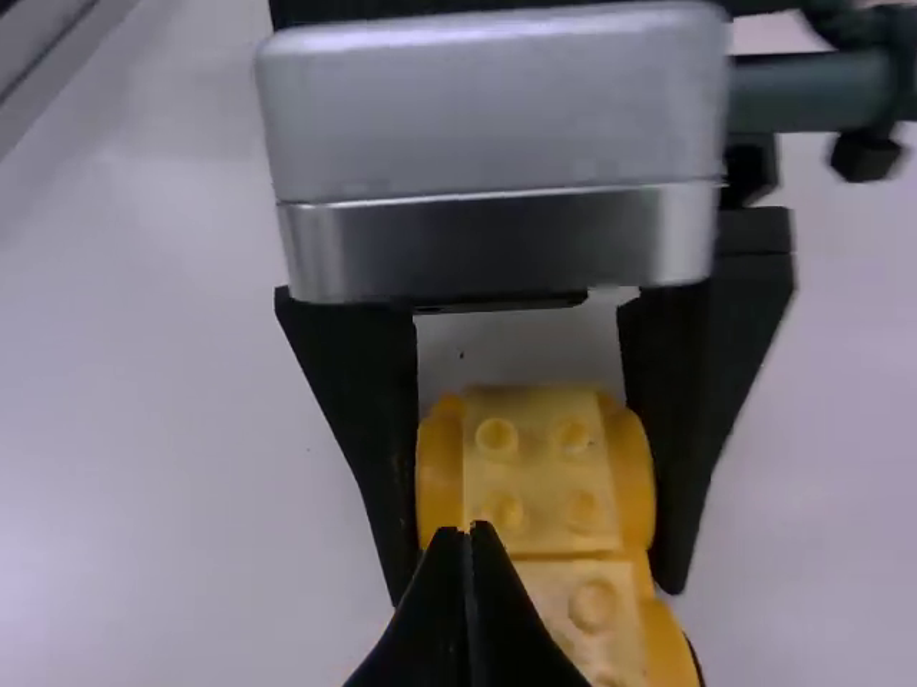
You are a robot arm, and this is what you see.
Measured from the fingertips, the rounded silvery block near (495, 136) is 7 cm away.
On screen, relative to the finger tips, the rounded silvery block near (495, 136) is higher.
